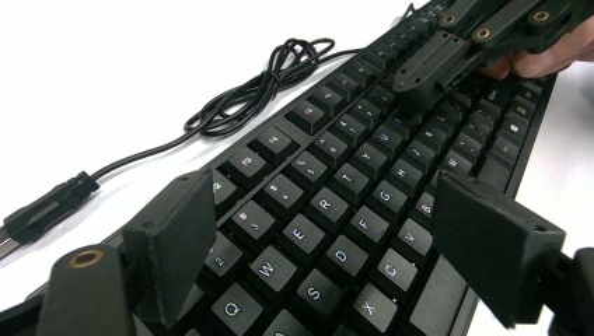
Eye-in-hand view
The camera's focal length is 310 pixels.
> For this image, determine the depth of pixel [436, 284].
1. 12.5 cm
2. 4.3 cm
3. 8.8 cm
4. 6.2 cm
1. 12.5 cm
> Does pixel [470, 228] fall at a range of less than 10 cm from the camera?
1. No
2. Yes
2. Yes
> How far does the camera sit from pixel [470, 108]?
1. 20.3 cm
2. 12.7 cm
1. 20.3 cm
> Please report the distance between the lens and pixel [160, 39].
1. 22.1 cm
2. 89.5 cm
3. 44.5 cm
1. 22.1 cm
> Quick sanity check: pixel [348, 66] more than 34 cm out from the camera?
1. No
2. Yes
1. No
